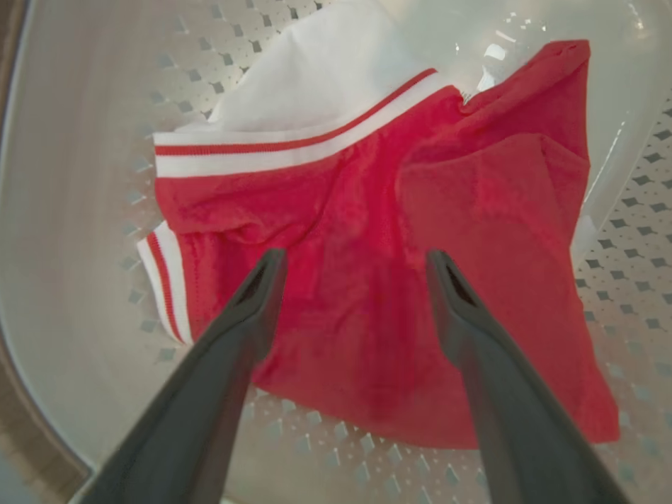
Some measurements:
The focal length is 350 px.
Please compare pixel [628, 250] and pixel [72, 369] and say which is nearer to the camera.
pixel [72, 369]
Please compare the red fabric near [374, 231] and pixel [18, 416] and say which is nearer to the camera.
pixel [18, 416]
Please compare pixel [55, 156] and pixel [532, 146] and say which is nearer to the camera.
pixel [55, 156]
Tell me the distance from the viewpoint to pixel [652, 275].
15.1 centimeters
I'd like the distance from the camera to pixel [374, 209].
17.7 centimeters
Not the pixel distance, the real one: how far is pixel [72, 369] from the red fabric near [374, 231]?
13.0 centimeters
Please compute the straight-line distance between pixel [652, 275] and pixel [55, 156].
23.3 centimeters
